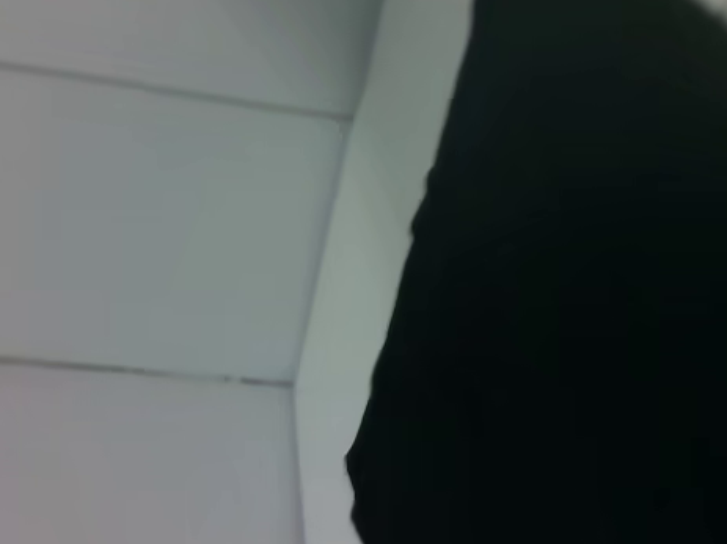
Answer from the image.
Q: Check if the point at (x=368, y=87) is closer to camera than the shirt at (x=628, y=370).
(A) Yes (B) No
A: B
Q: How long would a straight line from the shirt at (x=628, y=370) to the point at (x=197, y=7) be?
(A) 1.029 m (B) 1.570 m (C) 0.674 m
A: C
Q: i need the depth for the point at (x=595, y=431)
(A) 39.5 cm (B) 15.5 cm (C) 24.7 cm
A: A
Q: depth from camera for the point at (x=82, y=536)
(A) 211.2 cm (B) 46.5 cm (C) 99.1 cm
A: C
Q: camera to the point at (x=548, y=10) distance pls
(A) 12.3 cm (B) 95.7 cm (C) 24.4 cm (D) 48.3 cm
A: D
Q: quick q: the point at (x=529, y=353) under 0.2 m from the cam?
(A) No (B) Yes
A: A
